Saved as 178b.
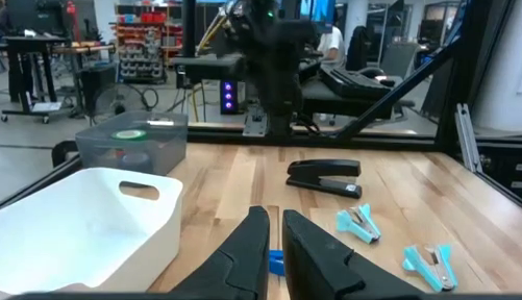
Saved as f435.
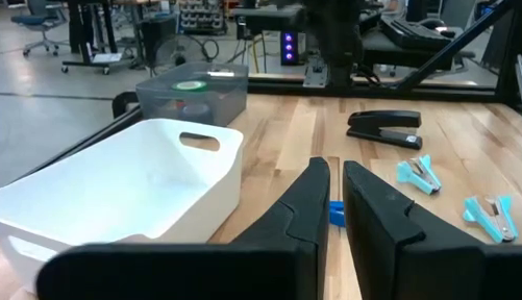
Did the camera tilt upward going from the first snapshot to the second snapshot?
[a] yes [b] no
[b] no
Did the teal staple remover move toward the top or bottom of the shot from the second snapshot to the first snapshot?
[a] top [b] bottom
[b] bottom
